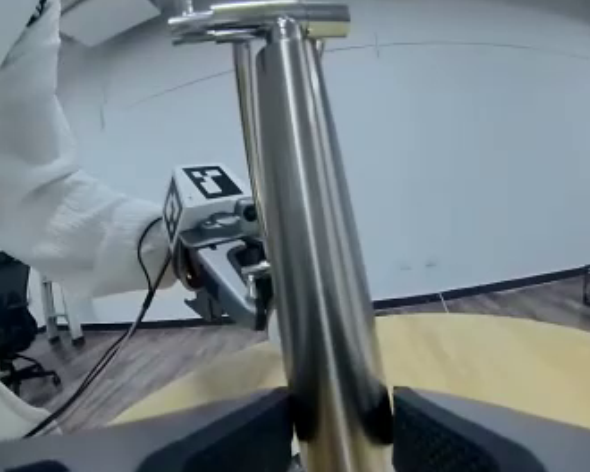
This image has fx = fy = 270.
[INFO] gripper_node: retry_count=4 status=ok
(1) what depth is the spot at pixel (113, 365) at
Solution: Roughly 188.1 cm from the viewpoint.
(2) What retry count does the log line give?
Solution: 4 retries
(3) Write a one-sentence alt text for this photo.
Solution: A close-up view from a gripper shows a shiny metal object in front of a wooden table, with a person in white sleeves and a second gripper behind it.
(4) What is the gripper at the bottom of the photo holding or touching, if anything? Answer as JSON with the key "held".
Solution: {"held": "shiny silver metal tube"}
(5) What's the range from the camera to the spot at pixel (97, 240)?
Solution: I'd say 30.4 cm.
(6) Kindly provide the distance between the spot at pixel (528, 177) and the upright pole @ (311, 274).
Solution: That's roughly 258.7 cm.
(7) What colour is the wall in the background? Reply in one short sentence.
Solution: The wall is a pale bluish white.
